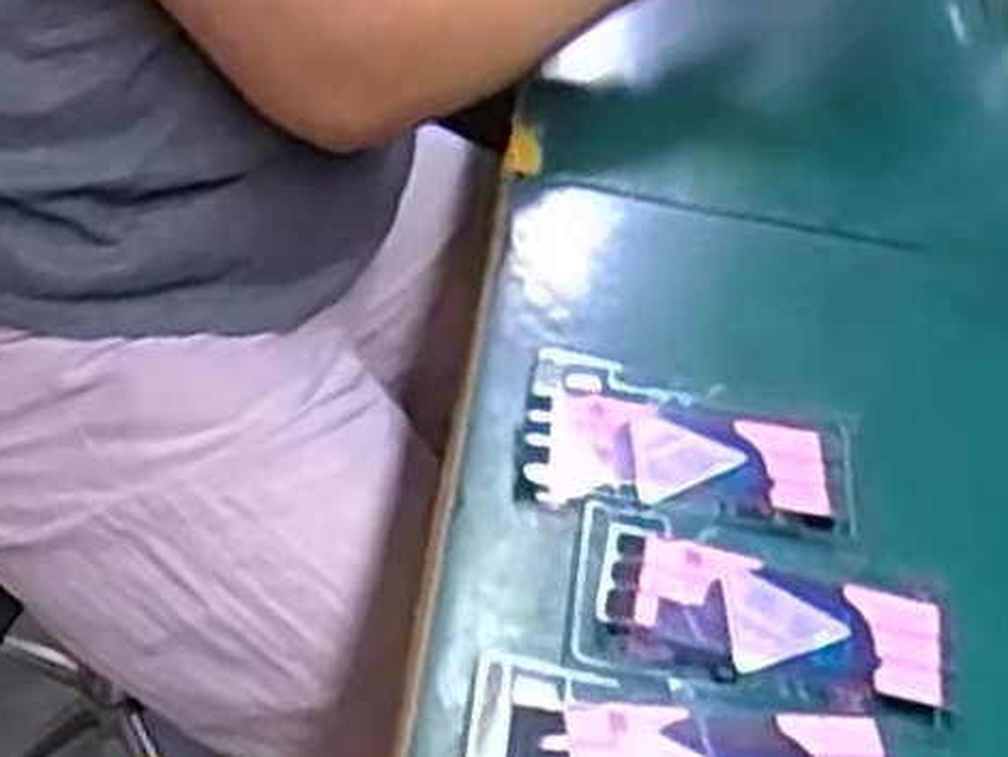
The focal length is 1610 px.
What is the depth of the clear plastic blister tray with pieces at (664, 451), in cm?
59.2
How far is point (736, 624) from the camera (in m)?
0.534
